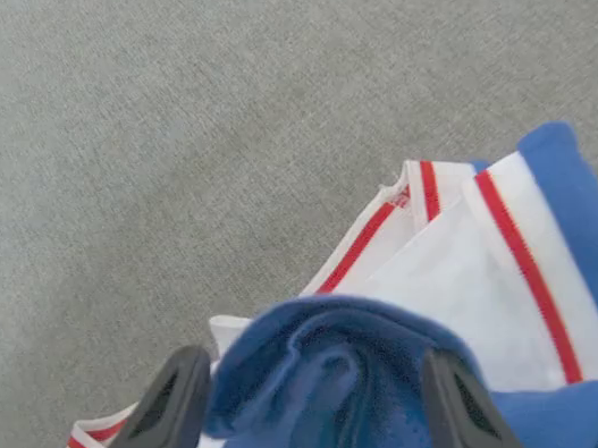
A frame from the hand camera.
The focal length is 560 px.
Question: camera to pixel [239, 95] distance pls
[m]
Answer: 0.247 m.

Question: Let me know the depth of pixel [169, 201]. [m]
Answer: 0.232 m.

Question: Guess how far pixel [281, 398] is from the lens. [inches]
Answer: 5.5 in.

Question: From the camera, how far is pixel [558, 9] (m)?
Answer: 0.223 m.

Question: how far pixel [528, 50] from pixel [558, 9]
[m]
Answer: 0.024 m.

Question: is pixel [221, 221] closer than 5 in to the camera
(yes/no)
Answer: No.

